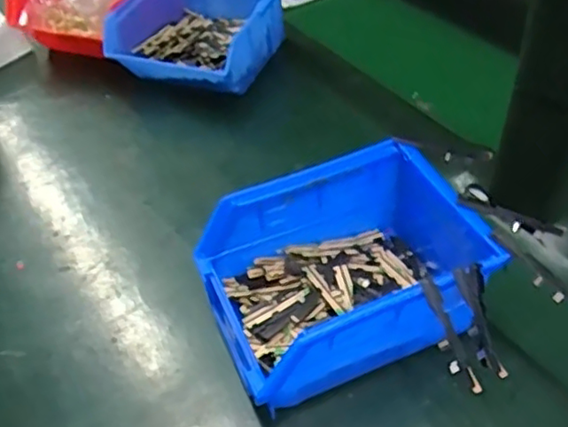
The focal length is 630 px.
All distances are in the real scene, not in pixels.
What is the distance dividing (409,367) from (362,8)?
49.7 centimetres

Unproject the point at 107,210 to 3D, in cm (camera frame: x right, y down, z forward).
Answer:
(-12.7, -0.2, 45.0)

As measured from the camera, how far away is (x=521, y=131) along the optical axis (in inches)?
14.73

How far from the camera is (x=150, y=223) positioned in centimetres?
44.0

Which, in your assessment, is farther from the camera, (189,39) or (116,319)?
(189,39)

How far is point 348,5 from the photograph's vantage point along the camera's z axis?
0.71m

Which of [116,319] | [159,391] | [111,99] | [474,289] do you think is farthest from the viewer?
[111,99]

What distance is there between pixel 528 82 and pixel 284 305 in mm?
185

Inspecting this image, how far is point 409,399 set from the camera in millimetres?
335

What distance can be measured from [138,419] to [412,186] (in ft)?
0.68

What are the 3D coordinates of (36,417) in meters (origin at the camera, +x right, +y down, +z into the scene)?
(-0.135, 0.111, 0.339)

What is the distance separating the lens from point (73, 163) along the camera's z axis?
1.607ft

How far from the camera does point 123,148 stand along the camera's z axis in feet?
1.67

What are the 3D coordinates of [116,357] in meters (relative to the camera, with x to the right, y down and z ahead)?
(-0.099, 0.085, 0.369)

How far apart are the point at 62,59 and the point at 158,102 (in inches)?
4.55

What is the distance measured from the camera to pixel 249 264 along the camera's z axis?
380 millimetres

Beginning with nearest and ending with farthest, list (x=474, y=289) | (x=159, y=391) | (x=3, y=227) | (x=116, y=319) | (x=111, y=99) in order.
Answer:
(x=474, y=289)
(x=159, y=391)
(x=116, y=319)
(x=3, y=227)
(x=111, y=99)

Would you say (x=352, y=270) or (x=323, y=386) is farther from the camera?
(x=352, y=270)

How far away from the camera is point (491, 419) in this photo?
32.7 cm

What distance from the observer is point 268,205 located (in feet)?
1.18

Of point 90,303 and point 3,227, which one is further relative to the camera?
point 3,227

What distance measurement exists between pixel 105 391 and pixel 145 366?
2.6cm

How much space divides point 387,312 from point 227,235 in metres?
0.11
